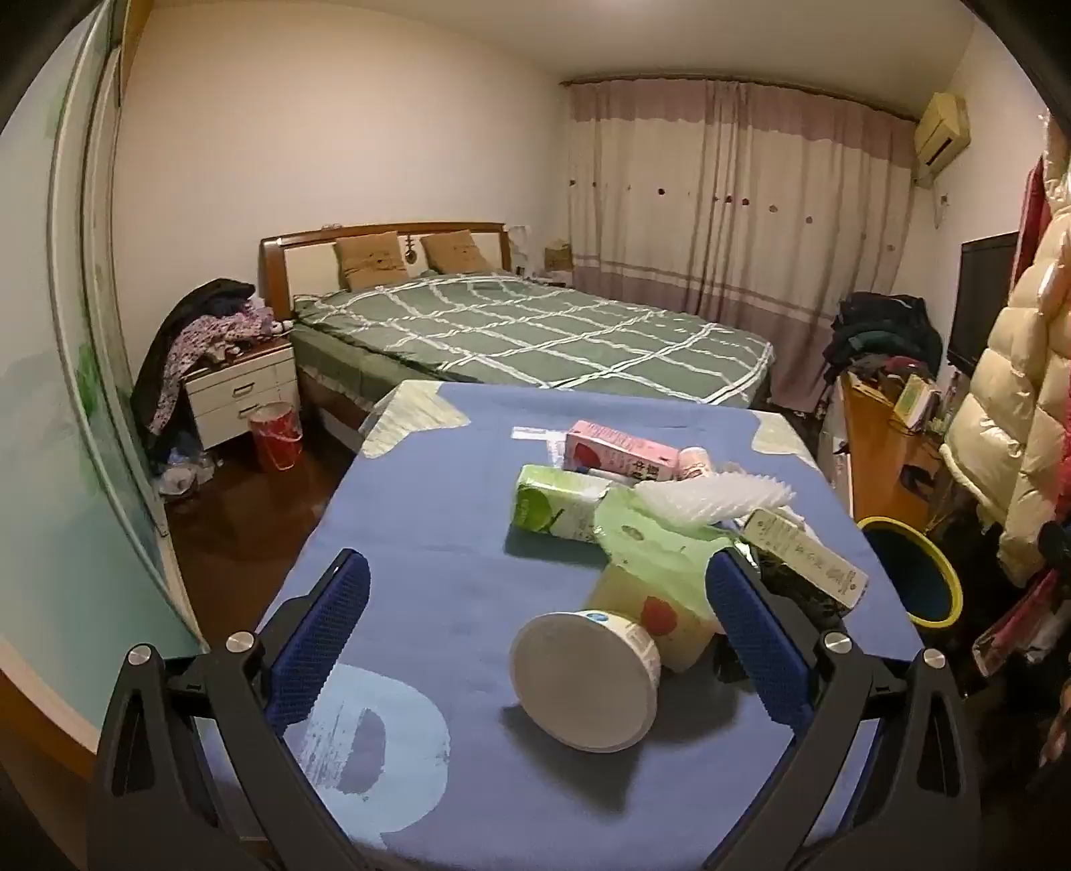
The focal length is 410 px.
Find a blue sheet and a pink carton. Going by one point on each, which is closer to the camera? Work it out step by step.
Blue sheet: pixel (418, 745), depth ≈ 20.2 cm
Pink carton: pixel (593, 445), depth ≈ 44.8 cm
Compare the depths: 20.2 < 44.8
Answer: blue sheet
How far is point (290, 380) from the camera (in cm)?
180.9
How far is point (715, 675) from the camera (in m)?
0.251
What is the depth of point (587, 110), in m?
2.813
